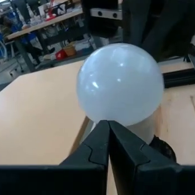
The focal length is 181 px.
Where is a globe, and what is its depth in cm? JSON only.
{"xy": [118, 83], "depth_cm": 11.7}
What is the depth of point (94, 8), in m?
0.21
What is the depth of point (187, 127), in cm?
42.6
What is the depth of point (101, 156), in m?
0.06
